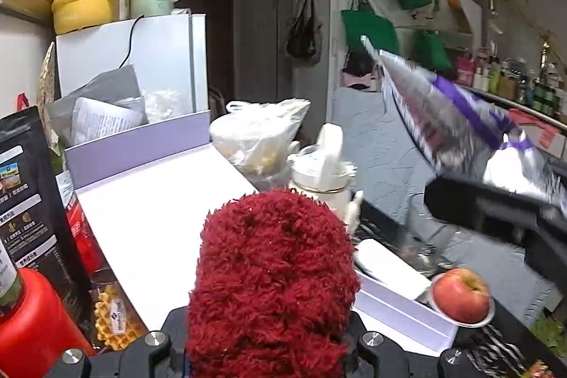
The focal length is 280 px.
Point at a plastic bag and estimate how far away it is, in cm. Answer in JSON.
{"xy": [257, 133], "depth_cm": 43.2}
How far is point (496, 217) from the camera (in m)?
0.065
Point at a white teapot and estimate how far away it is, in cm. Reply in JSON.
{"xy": [326, 175], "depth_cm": 34.8}
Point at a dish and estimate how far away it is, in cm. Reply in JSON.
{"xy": [460, 321], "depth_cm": 24.2}
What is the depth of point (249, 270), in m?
0.082
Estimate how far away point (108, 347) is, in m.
0.261
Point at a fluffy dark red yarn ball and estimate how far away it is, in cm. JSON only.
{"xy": [271, 314], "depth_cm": 7.3}
